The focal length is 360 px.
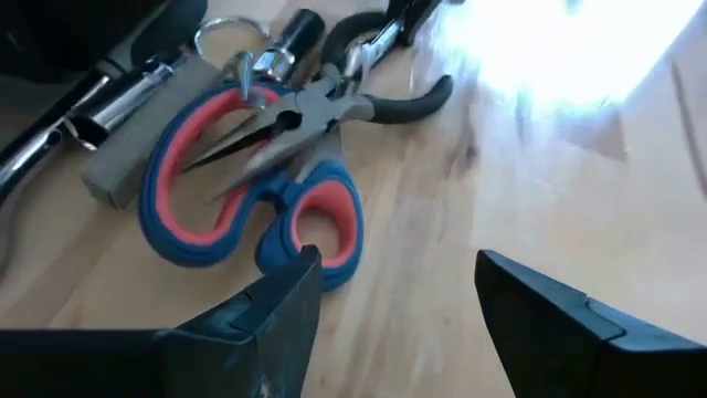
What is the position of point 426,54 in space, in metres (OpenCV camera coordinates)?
(0.044, -0.093, 0.224)

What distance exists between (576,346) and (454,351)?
7.6cm

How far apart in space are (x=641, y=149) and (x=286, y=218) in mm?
215

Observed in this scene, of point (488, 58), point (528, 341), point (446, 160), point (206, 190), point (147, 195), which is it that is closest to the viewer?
point (528, 341)

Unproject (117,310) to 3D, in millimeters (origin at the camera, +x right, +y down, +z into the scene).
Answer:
(-80, 36, 119)

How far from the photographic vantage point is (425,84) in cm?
20.9

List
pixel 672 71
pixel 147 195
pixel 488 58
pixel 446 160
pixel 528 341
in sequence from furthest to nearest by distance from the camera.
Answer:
pixel 672 71 → pixel 488 58 → pixel 446 160 → pixel 147 195 → pixel 528 341

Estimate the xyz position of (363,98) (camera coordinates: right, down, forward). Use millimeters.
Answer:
(3, -47, 161)

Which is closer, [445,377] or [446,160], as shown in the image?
[445,377]

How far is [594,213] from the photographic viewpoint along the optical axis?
179mm

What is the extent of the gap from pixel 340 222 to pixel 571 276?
0.105 metres

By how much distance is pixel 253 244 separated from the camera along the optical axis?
0.139 m

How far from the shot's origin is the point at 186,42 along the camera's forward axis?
0.190 meters

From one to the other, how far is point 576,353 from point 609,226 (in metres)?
0.145

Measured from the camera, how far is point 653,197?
192 millimetres

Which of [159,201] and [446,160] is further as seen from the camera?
[446,160]

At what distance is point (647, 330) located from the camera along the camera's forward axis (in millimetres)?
60

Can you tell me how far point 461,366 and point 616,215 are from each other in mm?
121

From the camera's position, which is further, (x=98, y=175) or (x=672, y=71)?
(x=672, y=71)

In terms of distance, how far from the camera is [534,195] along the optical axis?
17.8 centimetres

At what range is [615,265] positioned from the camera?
164 millimetres

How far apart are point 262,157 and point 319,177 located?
2.4cm

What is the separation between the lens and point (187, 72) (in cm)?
15.2
